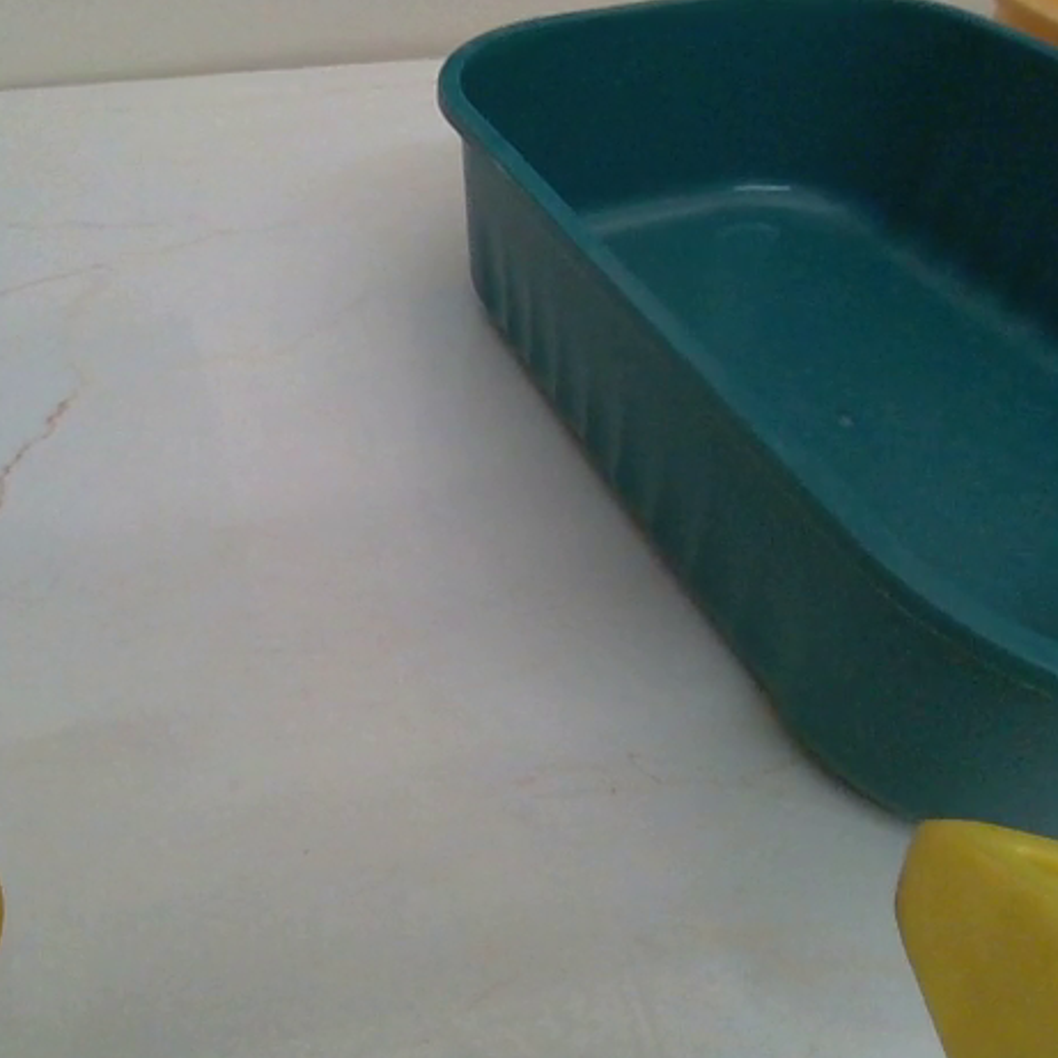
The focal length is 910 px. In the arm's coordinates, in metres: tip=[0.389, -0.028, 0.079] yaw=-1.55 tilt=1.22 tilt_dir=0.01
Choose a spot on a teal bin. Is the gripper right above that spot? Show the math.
Teal bin: at (843, 425)
Where the gripper would land: (444, 1048)
Offset right in the image ≈ 0.104 m
Offset up in the image ≈ 0.142 m
Image right, in the arm's axes = (cos(yaw), sin(yaw)) = (cos(-1.55), sin(-1.55)) = (0.021, -1.000)
Image up, in the arm's axes = (-sin(yaw), cos(yaw)) = (1.000, 0.021)
Move = offset right * image right + offset up * image up = 0.104 * (0.021, -1.000) + 0.142 * (1.000, 0.021) = (0.144, -0.101) m
Goal = tip + move = (0.389, -0.028) + (0.144, -0.101) = (0.533, -0.129) m
Length of the move = sqrt(0.144^2 + (-0.101)^2) = 0.176 m
Lined up (within 0.02 m)? 0.176 >= 0.02, so no
